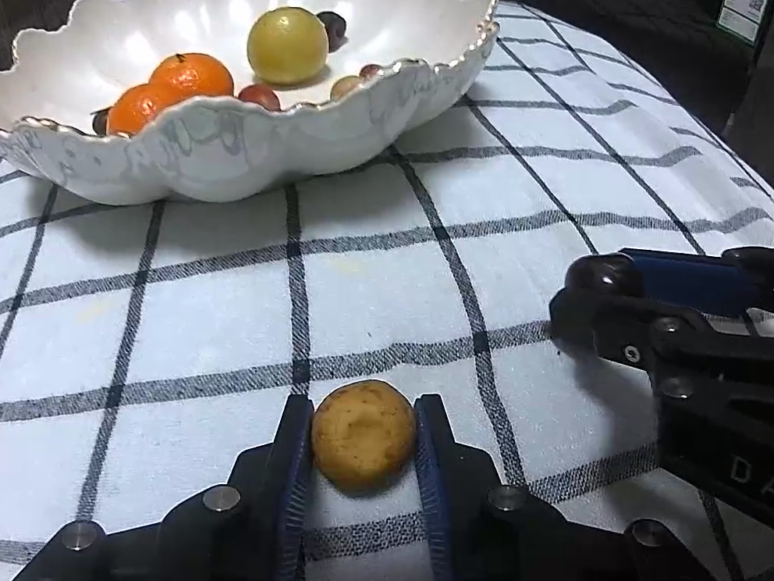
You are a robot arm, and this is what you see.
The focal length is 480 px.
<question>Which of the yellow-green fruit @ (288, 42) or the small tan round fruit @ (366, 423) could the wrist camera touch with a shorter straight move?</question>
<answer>the small tan round fruit</answer>
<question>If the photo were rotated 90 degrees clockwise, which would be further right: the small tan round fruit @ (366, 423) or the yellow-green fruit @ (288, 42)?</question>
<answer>the yellow-green fruit</answer>
